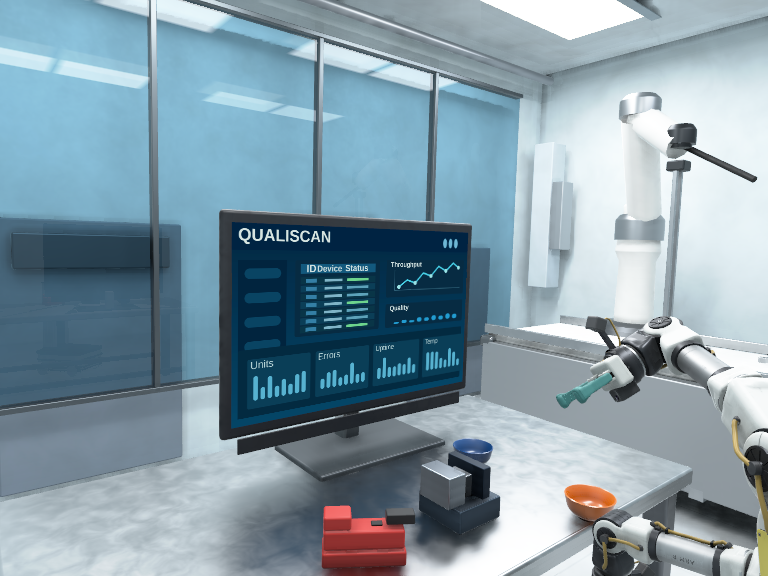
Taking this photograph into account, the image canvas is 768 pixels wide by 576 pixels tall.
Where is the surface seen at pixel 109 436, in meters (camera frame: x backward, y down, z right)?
(-2.959, 0.826, -1.526)

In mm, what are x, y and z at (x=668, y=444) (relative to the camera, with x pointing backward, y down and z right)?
(-2701, 794, 1444)

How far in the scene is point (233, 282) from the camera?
1267mm

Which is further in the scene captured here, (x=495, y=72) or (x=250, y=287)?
(x=495, y=72)

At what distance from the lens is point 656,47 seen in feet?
13.951

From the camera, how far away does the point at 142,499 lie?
1.220 meters

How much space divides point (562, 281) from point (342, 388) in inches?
155.39

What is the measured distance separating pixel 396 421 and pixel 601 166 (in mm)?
3755

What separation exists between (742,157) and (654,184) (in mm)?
921

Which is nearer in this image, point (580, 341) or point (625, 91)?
point (580, 341)

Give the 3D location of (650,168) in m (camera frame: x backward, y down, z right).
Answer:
(-3.400, -0.763, 1.703)

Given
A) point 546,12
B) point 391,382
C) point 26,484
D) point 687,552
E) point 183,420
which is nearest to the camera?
point 687,552

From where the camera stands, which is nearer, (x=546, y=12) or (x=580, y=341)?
(x=580, y=341)

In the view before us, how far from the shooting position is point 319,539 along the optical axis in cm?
107.7

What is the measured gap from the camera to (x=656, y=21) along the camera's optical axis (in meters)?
3.803

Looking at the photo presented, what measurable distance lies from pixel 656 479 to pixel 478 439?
46.7 centimetres

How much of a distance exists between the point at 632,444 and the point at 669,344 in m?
2.322

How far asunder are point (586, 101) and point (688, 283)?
182.6cm

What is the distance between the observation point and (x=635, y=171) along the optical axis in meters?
3.436

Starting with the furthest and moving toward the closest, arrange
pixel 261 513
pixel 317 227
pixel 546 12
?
pixel 546 12 → pixel 317 227 → pixel 261 513

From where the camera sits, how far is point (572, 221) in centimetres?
488.9

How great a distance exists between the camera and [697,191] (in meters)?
4.051

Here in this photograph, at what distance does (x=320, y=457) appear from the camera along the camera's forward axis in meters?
1.448
